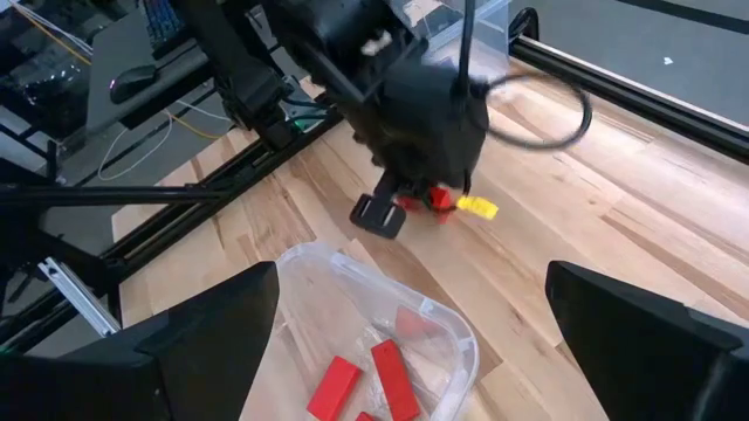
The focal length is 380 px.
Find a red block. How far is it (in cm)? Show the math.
Position in the image: (325, 404)
Opposite edges: (320, 383), (346, 397)
Apparent size = √((346 − 320)² + (397 − 383)²) = 30 px
Real size ≈ 3.1 cm
Depth = focal length × real size ÷ apparent size = 380 × 3.1 ÷ 30 = 39.3 cm
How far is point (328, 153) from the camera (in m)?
0.616
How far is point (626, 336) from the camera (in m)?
0.077
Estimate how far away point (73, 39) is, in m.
2.310
